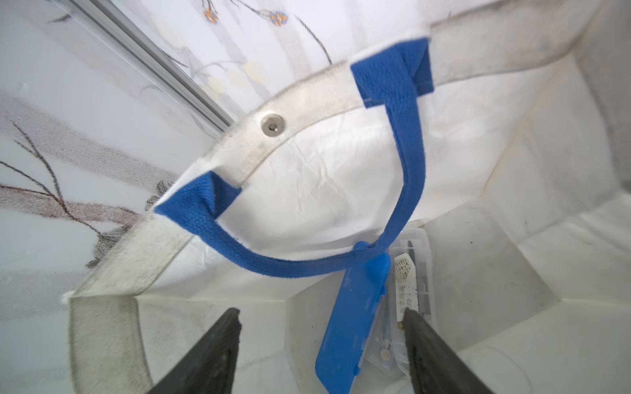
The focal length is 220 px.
### Let me know the depth of the point at x=95, y=229. Round it. Write numbers in words.
Thirty-four centimetres

### distance from camera to the point at x=303, y=137? Round it. Write numbers in words.
Fifteen centimetres

### How far is the bag at pixel x=341, y=177 from where the picture was taken? Round it. Write numbers in words.
Nineteen centimetres

### If I drew a straight line from the blue handle at pixel x=406, y=163 to the point at x=459, y=117, how long would it be? Round it. Write numbers in words.
Four centimetres

### Could you figure out which of the blue handle at pixel x=406, y=163 and the point at x=543, y=314 is farther away?
The point at x=543, y=314

